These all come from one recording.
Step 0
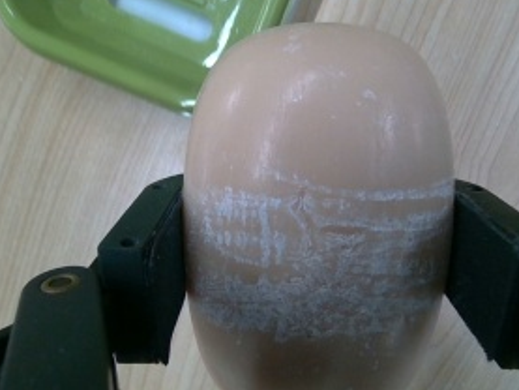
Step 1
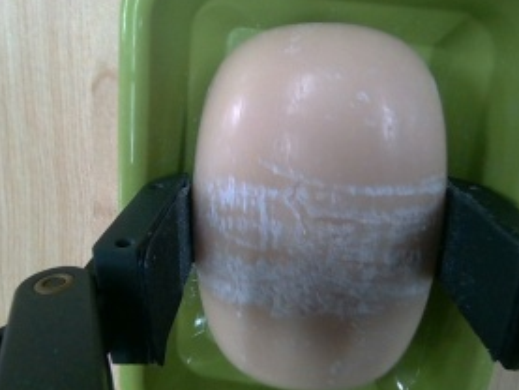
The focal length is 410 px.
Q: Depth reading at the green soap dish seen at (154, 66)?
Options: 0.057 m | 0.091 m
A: 0.091 m
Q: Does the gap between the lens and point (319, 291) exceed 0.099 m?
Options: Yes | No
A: No
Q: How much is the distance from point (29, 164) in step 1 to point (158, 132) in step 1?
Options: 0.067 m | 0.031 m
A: 0.067 m
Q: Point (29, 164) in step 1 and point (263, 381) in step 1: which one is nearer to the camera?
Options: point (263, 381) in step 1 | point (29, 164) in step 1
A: point (263, 381) in step 1
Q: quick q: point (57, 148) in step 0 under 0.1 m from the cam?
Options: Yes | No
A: No
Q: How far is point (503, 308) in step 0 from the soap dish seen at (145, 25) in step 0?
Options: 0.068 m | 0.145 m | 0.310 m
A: 0.145 m
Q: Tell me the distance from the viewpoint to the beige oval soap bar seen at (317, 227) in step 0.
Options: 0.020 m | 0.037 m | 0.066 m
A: 0.066 m
